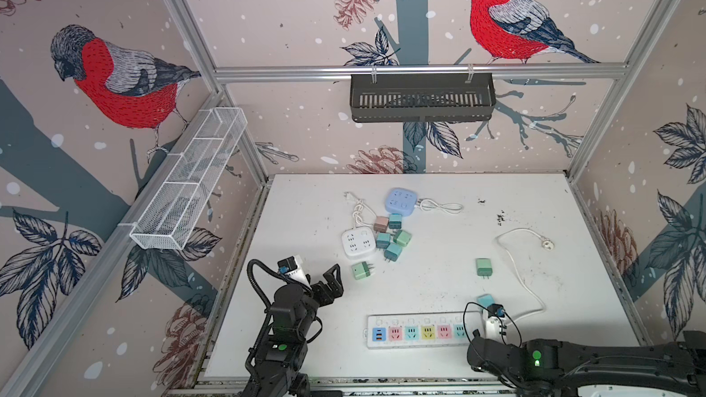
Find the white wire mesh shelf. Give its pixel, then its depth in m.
(169, 219), 0.719 m
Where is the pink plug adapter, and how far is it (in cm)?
(381, 221), 107.9 cm
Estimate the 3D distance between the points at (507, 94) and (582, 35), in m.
0.242
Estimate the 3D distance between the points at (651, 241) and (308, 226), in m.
1.006
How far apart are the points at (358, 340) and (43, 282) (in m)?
0.612
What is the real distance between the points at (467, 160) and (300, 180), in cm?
63.6
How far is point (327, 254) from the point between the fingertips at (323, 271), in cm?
17.1
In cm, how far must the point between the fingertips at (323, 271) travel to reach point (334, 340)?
18.4
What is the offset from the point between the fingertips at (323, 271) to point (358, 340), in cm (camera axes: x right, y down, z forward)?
9.4, 17.9, -0.7
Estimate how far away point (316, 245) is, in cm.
105.4
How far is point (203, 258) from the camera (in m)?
0.925
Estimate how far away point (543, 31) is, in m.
0.890
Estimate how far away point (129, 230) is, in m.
0.634
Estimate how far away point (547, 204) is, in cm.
115.2
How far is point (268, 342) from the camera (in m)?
0.640
